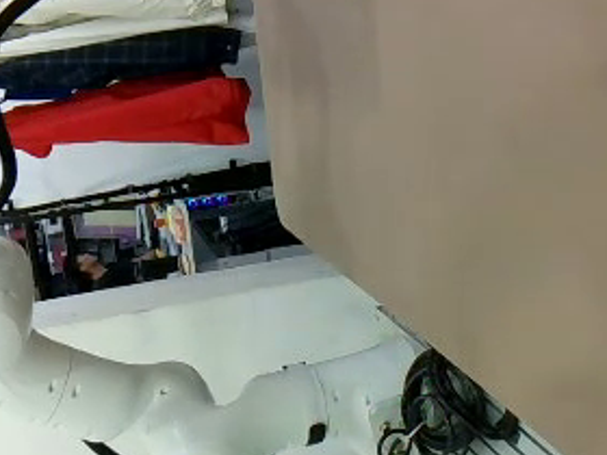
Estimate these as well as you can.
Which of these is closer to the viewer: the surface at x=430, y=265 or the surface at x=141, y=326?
The surface at x=430, y=265
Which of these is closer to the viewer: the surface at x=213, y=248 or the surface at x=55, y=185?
The surface at x=55, y=185
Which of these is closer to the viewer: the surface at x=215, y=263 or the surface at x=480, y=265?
The surface at x=480, y=265
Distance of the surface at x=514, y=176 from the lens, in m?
About 0.5 meters
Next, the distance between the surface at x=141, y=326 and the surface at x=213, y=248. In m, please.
About 1.6 meters
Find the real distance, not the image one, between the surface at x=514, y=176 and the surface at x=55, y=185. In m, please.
About 2.4 meters
